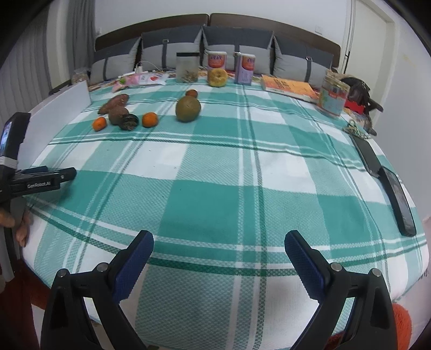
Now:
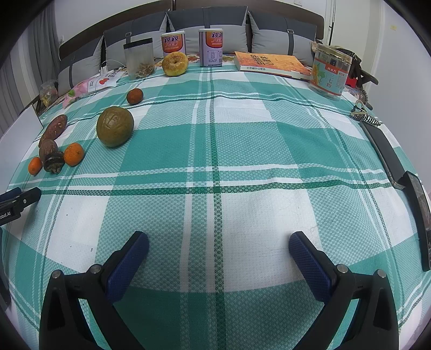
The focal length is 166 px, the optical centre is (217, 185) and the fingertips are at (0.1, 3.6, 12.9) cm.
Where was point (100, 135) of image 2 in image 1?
[180, 110]
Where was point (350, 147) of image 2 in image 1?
[336, 146]
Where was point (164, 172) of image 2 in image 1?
[225, 137]
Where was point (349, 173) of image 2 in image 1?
[332, 157]
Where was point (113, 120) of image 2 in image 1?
[192, 103]
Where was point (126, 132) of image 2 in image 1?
[197, 113]
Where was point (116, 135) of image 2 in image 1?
[192, 113]
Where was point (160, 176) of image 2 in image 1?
[223, 139]
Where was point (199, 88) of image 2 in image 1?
[237, 99]
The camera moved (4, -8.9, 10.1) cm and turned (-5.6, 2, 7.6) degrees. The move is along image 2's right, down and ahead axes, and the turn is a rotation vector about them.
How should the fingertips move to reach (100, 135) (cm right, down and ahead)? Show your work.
Match in image 1: (180, 110)
Lens distortion: too large to triangulate
Estimated depth: about 15.0 cm
Right of the camera: about -13.5 cm
Down from the camera: about -5.8 cm
From the fingertips = (right, down, depth) - fingertips = (-13.5, -5.8, 15.0) - (0.1, 3.6, 12.9) = (-13.6, -9.4, 2.1) cm
Between the fingers? no
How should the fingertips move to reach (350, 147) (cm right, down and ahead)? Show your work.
Match in image 1: (336, 146)
Lens distortion: too large to triangulate
Estimated depth: about 17.4 cm
Right of the camera: about 18.5 cm
Down from the camera: about -5.3 cm
From the fingertips = (right, down, depth) - fingertips = (18.5, -5.3, 17.4) - (0.1, 3.6, 12.9) = (18.4, -8.9, 4.5) cm
Between the fingers? no
